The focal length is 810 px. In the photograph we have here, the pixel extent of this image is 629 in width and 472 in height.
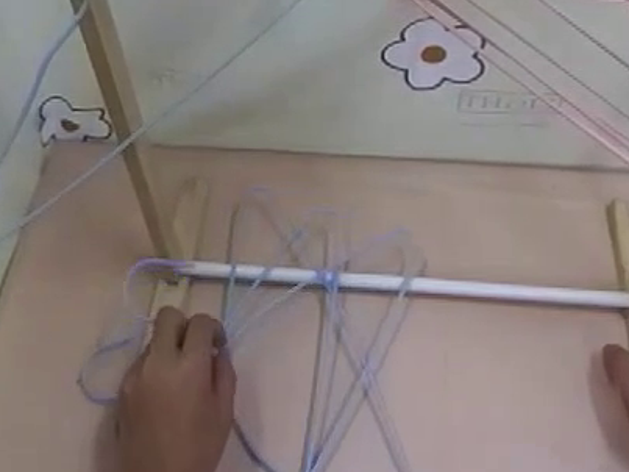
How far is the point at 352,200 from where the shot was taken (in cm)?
81.7

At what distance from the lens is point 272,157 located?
0.839 m

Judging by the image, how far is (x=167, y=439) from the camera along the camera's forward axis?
0.553m

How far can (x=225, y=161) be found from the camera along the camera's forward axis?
2.738 ft

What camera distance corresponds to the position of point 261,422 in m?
0.695

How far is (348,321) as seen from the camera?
0.743 meters

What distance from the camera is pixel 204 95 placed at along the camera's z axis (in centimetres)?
76.1
